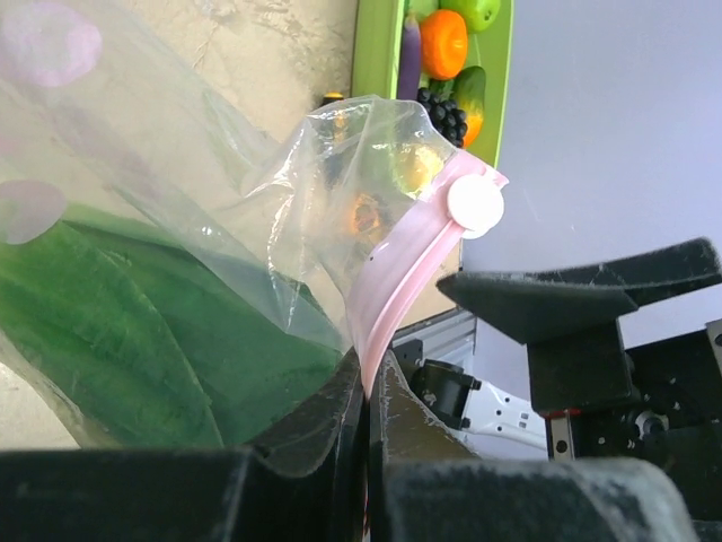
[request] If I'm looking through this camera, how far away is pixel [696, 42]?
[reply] 0.63 m
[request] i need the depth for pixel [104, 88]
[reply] 0.37 m
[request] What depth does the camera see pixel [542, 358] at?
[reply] 0.24 m
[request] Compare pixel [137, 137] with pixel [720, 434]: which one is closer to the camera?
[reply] pixel [720, 434]
